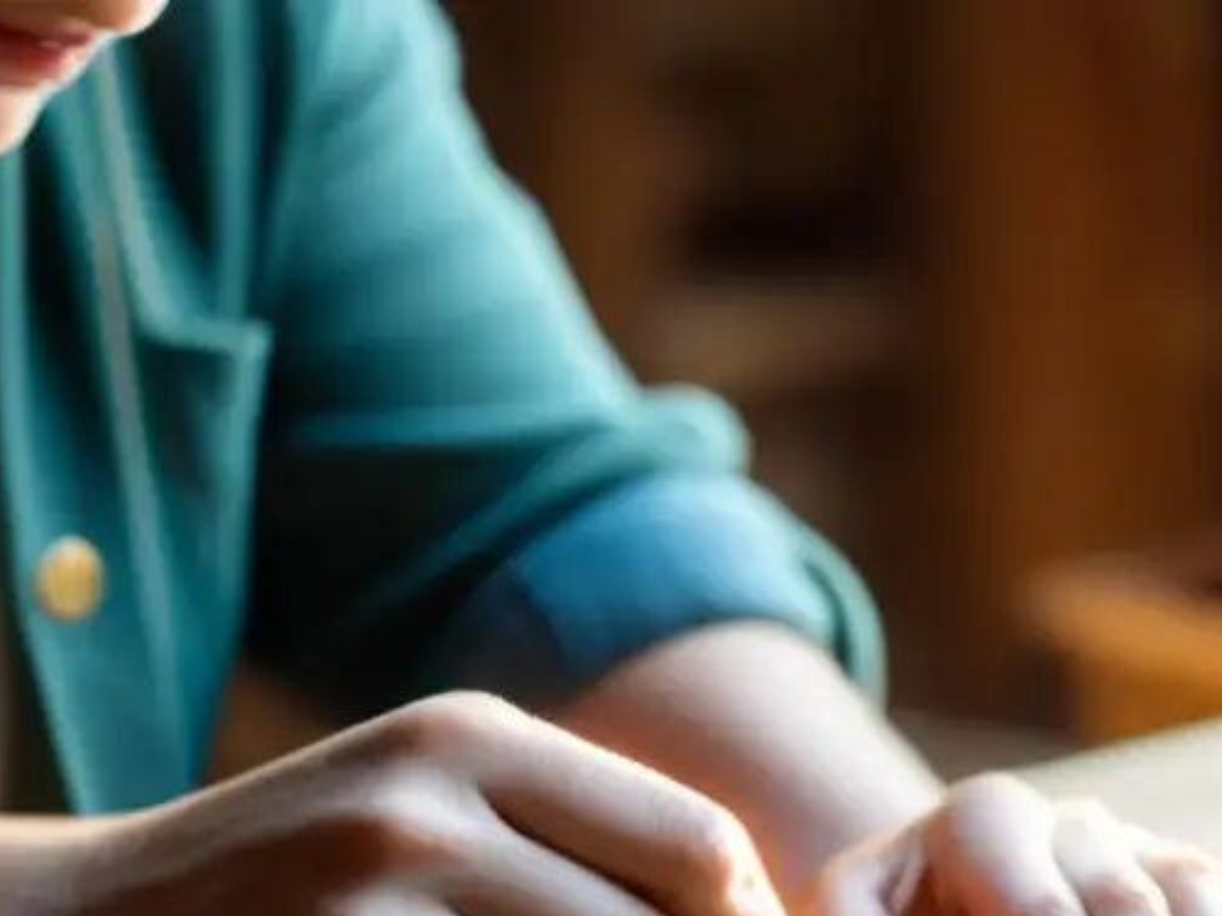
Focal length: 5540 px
Input: How far into the scene is the rolled sleeve at column 650, row 591, counting from the camera in feet?
Output: 5 feet
Input: Compute the depth of the spot at pixel column 532, row 900 in camera coordinates.
[a] 4 feet
[b] 8 feet
[c] 17 feet
Output: [a]
Input: What distance separates the spot at pixel column 988, row 821 from the spot at pixel column 25, row 307 in feet?
Output: 1 foot
Input: Need the farther of the spot at pixel column 988, row 821 and the spot at pixel column 25, row 307 from the camera.
[a] the spot at pixel column 25, row 307
[b] the spot at pixel column 988, row 821
Output: [a]
Input: I want to know how far the spot at pixel column 642, row 598 is from the camera.
[a] 5 feet
[b] 3 feet
Output: [a]
